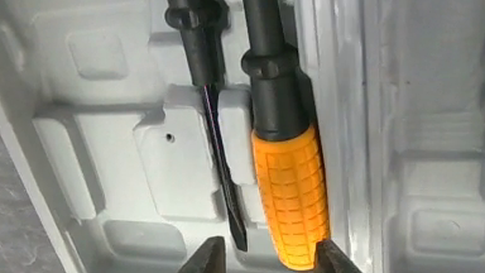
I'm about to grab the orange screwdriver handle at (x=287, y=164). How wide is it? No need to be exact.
About 21 millimetres, judging by the image.

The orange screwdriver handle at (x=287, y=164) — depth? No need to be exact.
It's about 151 millimetres away.

